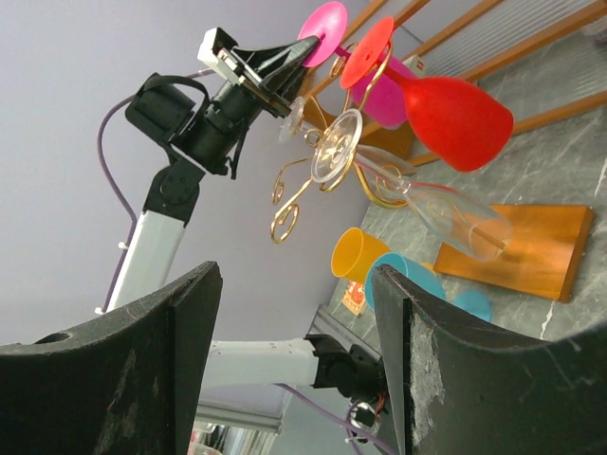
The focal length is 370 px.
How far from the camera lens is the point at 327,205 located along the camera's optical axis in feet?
2.96

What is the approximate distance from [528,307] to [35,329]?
2.796 ft

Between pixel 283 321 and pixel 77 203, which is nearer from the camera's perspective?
pixel 77 203

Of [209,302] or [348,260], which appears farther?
[348,260]

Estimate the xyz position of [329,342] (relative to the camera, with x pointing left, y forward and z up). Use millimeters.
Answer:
(-31, 612, -193)

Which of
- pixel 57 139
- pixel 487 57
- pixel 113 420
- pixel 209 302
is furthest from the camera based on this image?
pixel 57 139

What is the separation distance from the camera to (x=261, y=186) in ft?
2.76

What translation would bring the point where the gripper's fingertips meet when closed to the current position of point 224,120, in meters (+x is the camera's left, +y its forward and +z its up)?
(0.102, 0.306, 0.144)

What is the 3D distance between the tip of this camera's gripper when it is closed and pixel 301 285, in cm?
76.6

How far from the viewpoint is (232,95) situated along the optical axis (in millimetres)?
446

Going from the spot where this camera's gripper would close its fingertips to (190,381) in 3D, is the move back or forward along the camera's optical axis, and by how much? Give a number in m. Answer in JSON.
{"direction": "back", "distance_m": 0.037}

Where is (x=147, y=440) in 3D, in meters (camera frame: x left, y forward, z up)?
(0.037, 0.084, -0.049)

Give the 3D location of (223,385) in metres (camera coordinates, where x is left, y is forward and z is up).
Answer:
(0.123, 0.524, -0.227)

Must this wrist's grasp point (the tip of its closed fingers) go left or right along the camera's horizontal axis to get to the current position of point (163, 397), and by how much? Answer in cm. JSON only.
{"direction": "left", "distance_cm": 3.4}

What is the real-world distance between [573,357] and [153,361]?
0.270 feet

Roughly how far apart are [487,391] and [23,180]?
840 millimetres

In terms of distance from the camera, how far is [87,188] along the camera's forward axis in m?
0.72

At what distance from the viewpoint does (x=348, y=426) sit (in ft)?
2.11

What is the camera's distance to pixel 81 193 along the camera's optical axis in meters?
0.71

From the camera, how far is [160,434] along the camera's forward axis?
0.09 meters

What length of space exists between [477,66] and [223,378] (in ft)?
1.81

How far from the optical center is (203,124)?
1.504 feet

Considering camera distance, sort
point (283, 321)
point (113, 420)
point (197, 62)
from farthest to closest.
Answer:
point (283, 321) > point (197, 62) > point (113, 420)

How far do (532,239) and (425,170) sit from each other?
12.72 inches

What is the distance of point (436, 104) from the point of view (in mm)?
367

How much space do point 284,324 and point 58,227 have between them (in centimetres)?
51.8

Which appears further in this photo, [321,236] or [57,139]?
[321,236]
